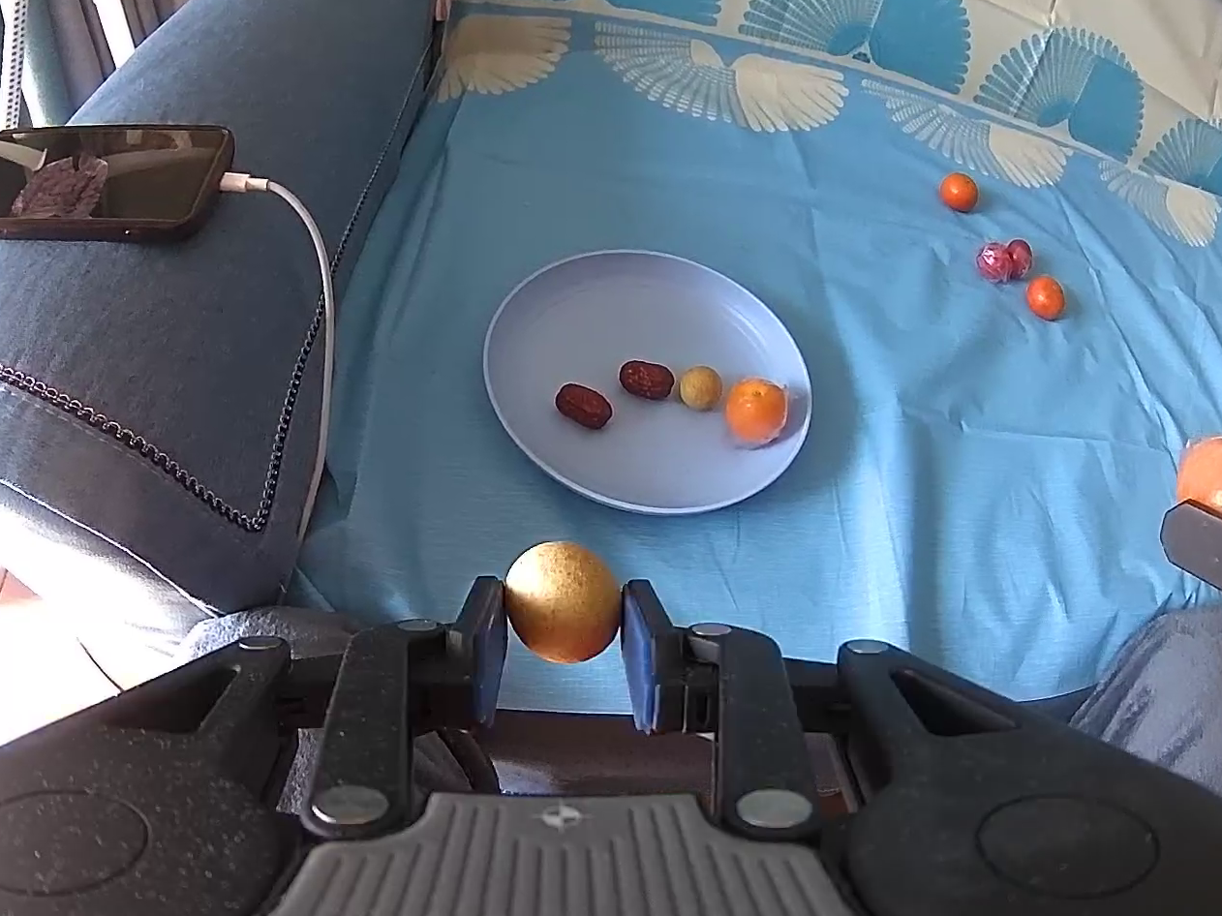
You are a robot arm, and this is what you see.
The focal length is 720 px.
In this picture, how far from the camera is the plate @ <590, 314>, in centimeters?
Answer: 46.2 cm
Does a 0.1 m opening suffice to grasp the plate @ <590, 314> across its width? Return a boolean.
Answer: false
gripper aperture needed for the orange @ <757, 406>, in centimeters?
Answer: 3.7 cm
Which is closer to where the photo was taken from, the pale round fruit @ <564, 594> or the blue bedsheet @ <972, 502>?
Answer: the pale round fruit
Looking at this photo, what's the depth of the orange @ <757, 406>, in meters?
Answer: 0.402 m
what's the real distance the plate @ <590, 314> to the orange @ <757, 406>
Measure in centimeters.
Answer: 12.7 cm
